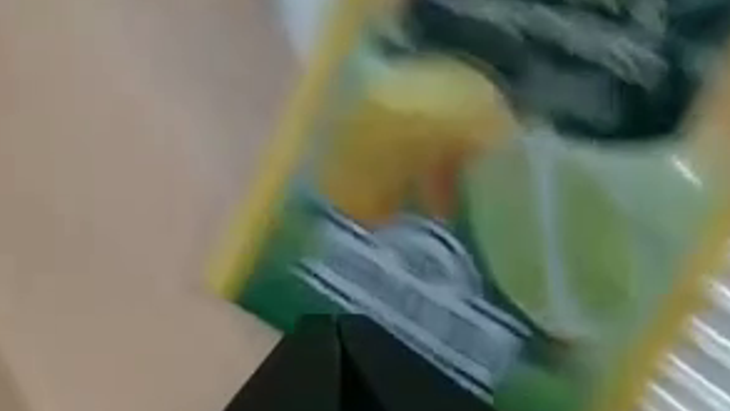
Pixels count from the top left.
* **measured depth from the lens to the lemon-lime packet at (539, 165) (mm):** 120
